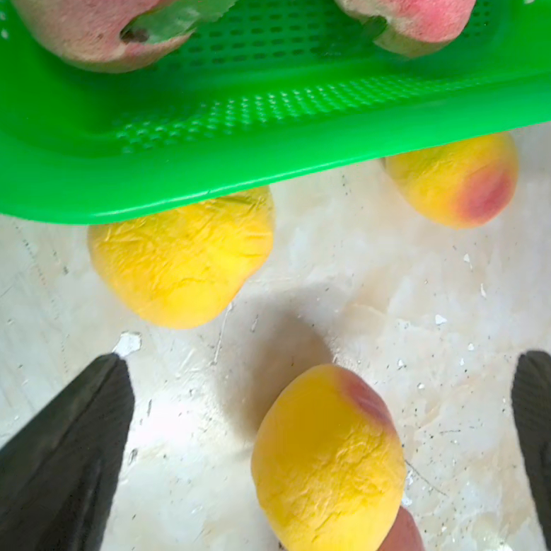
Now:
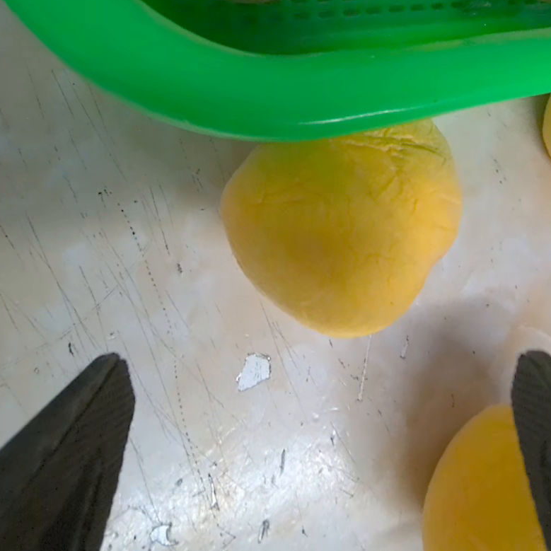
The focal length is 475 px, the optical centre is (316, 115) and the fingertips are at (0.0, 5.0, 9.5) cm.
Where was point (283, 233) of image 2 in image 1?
[122, 262]
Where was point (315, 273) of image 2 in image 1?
[145, 290]
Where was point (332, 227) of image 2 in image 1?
[157, 260]
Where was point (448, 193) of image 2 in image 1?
[254, 230]
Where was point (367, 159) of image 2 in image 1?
[187, 211]
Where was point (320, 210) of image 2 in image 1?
[149, 248]
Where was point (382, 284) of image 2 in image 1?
[195, 297]
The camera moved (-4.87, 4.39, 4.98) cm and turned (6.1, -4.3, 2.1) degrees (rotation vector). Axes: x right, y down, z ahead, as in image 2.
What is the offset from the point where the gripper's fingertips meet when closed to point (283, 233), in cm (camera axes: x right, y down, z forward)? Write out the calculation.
Same point in image 1: (122, 262)
Lens distortion: small
With the camera's turn undone = (122, 262) rotated by (-6.1, 4.3, -2.1) degrees = (162, 321)
Shift in x = 162 - 283 = -121 px
Pixels from centre = 162 - 316 = -154 px
Depth = (focal length * move right - pixels from centre * move ahead) / shift = (475 * (-4.87) - (-154) * 4.98) / (-121) = (-2313.25 - (-766.92)) / (-121) = -1546.33 / (-121) = 12.8 cm
Right of the camera ~ -0.9 cm
Down from the camera ~ 2.9 cm
From the fingertips = (right, down, depth) - fingertips = (-0.9, 2.9, 12.8) - (0.0, 5.0, 9.5) = (-0.9, -2.1, 3.3) cm
Would the fingertips close on that exact spot? no
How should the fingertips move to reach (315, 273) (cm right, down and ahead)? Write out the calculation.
Same point in image 1: (145, 290)
Lens distortion: small
With the camera's turn undone = (145, 290) rotated by (-6.1, 4.3, -2.1) degrees = (185, 351)
Shift in x = 185 - 315 = -130 px
Pixels from centre = 185 - 316 = -131 px
Depth = (focal length * move right - pixels from centre * move ahead) / shift = (475 * (-4.87) - (-131) * 4.98) / (-130) = (-2313.25 - (-652.38)) / (-130) = -1660.87 / (-130) = 12.8 cm
Right of the camera ~ 0.0 cm
Down from the camera ~ 4.0 cm
From the fingertips = (right, down, depth) - fingertips = (0.0, 4.0, 12.8) - (0.0, 5.0, 9.5) = (0.0, -1.0, 3.3) cm
Would the fingertips close on that exact spot? no
